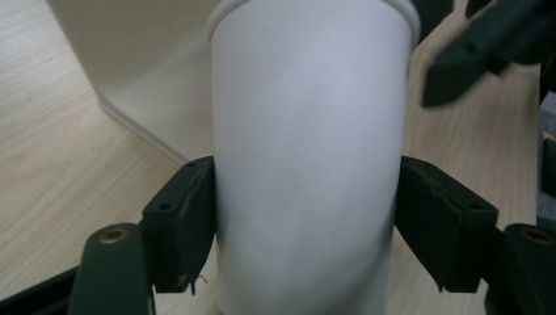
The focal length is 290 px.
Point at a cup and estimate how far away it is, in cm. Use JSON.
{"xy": [308, 163], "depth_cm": 6.7}
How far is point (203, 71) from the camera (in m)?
0.183
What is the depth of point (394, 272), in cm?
13.8
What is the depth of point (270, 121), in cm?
6.8
